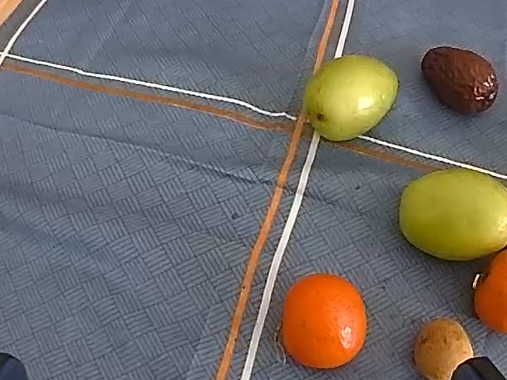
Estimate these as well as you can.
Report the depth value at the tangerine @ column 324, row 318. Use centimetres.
Approximately 17.7 centimetres
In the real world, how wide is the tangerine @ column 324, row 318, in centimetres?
Approximately 3.1 centimetres
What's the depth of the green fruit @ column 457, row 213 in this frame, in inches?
Approximately 7.5 inches
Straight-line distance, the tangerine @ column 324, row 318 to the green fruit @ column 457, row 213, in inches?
Approximately 2.7 inches
